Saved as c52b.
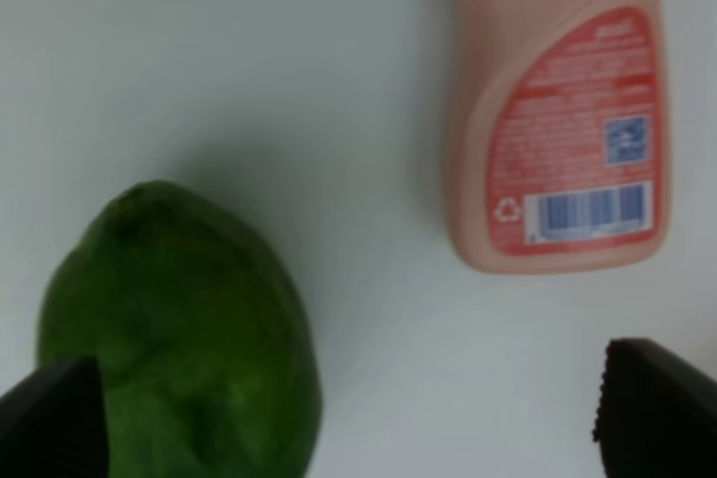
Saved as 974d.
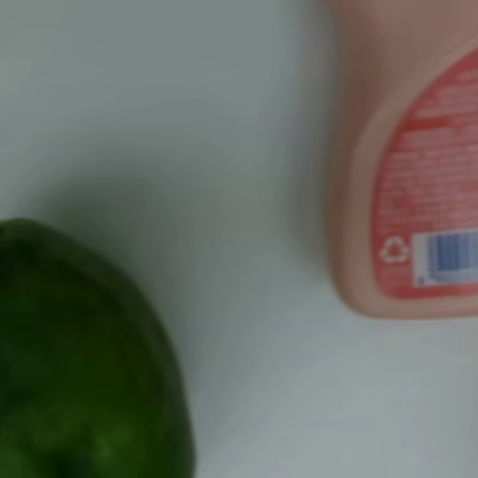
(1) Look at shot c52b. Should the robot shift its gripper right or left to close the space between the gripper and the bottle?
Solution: Right.
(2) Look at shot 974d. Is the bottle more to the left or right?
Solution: Right.
